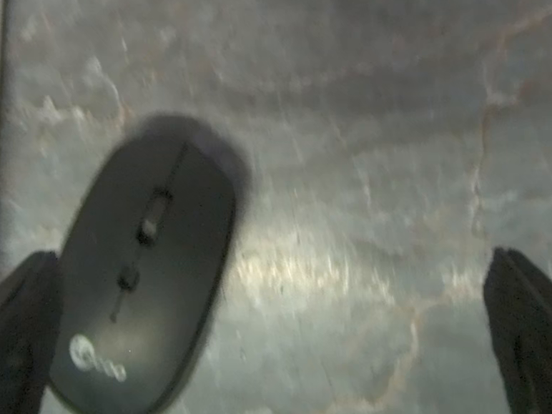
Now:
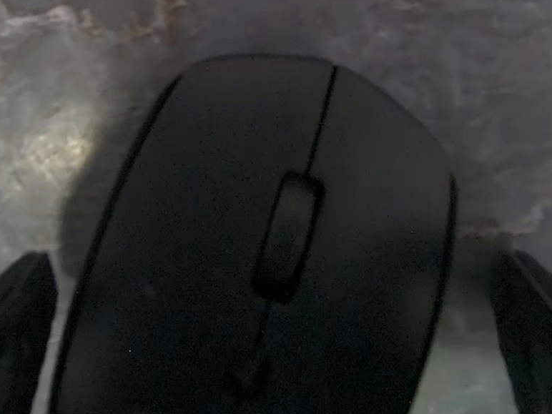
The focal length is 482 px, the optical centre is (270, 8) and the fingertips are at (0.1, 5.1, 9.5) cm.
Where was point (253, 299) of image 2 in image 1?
[136, 244]
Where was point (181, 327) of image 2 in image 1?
[104, 260]
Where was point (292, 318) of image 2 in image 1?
[151, 254]
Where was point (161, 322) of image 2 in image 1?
[96, 257]
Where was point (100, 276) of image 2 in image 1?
[74, 233]
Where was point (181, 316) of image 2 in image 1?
[104, 249]
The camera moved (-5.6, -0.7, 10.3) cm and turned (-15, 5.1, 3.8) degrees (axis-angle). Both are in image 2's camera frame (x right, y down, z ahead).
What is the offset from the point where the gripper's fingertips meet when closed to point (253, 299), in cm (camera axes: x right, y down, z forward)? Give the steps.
Same point in image 1: (136, 244)
Lens distortion: small
With the camera's turn undone = (136, 244) rotated by (15, -5.1, -3.8) degrees = (114, 115)
Disparity in y = 115 − 299 = -184 px
Pixels from centre = 115 − 8 = 107 px
Depth = (focal length × move down − pixels from centre × move ahead) ÷ disparity = (482 × (-0.7) − 107 × 10.3) ÷ (-184) = (-337.4 − 1102.1) ÷ (-184) = -1439.5 ÷ (-184) = 7.8 cm
Right of the camera ≈ -0.3 cm
Down from the camera ≈ 4.4 cm
Offset = (right, down, depth) − fingertips = (-0.3, 4.4, 7.8) − (0.1, 5.1, 9.5) = (-0.4, -0.7, -1.7) cm
If I closed now, would that point be between the fingertips? maybe
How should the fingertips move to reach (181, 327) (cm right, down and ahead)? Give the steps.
Same point in image 1: (104, 260)
Lens distortion: small
With the camera's turn undone = (104, 260) rotated by (15, -5.1, -3.8) degrees = (85, 132)
Disparity in y = 132 − 327 = -195 px
Pixels from centre = 132 − 8 = 124 px
Depth = (focal length × move down − pixels from centre × move ahead) ÷ disparity = (482 × (-0.7) − 124 × 10.3) ÷ (-195) = (-337.4 − 1277.2) ÷ (-195) = -1614.6 ÷ (-195) = 8.3 cm
Right of the camera ≈ -1.5 cm
Down from the camera ≈ 5.1 cm
Offset = (right, down, depth) − fingertips = (-1.5, 5.1, 8.3) − (0.1, 5.1, 9.5) = (-1.6, 0.0, -1.2) cm
If I closed now, would that point be between the fingertips? yes
